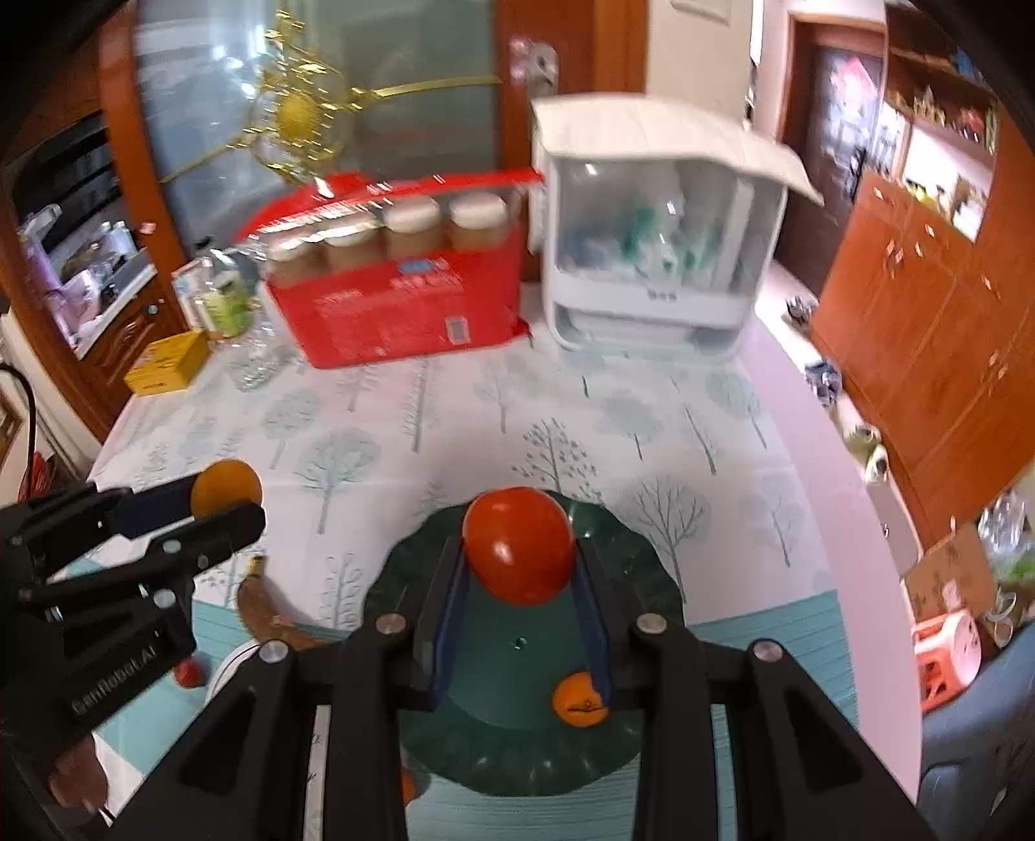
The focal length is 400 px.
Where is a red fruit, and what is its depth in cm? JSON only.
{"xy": [519, 538], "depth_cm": 10.5}
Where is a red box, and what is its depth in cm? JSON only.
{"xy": [440, 302], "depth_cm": 40.8}
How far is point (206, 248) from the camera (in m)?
0.401
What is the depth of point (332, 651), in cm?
7.1
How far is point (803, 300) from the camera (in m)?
1.945
